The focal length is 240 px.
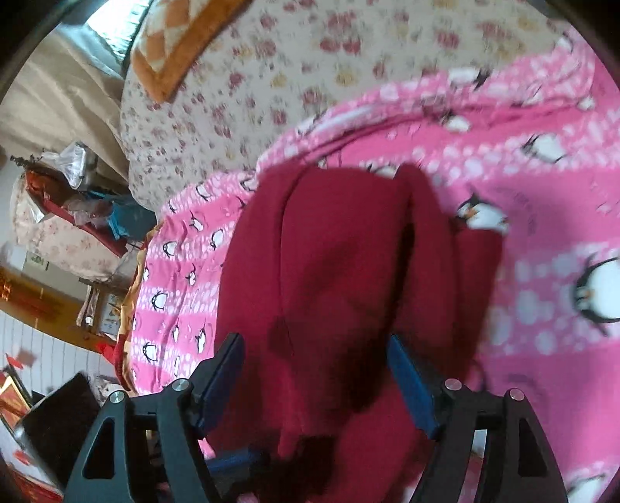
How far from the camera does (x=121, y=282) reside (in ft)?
4.151

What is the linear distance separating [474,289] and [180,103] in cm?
55.1

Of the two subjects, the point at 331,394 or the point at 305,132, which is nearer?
the point at 331,394

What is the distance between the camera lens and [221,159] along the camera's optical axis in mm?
402

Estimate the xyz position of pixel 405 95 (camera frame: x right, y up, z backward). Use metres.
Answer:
(0.091, 0.173, -0.170)

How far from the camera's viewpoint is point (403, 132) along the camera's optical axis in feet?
0.685

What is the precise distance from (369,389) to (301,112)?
1.071 ft

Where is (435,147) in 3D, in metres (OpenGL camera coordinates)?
(0.121, 0.124, -0.189)

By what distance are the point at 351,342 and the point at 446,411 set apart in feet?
0.198

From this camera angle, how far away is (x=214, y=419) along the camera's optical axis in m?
0.071

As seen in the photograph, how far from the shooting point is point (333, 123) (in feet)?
0.718

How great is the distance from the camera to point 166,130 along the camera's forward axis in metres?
0.414

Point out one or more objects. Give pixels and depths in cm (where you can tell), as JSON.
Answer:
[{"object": "bunched red garment", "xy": [349, 271], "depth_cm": 12.8}, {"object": "orange-patterned pillow", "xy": [182, 43]}]

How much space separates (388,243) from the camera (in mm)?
127

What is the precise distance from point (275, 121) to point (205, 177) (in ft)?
0.802

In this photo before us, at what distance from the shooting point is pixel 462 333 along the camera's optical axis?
0.114 meters

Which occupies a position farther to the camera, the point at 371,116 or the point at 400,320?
the point at 371,116

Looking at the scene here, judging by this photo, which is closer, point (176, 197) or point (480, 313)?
point (480, 313)
